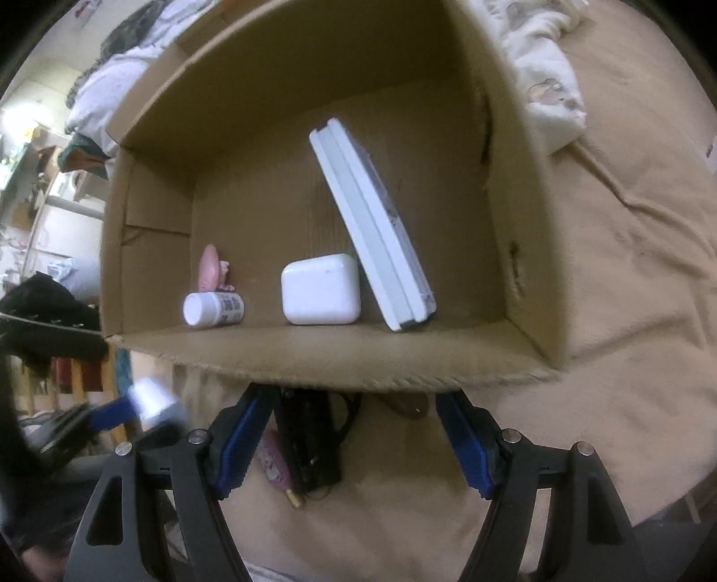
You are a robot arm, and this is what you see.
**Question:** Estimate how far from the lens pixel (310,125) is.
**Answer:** roughly 7.2 in

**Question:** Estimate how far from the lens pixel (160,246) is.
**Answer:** roughly 8.3 in

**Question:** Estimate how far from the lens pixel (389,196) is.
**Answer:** roughly 6.4 in

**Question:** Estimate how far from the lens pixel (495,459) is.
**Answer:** roughly 2.6 in

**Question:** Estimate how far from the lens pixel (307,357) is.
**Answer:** roughly 4.0 in

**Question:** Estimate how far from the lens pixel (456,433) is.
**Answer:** roughly 3.4 in

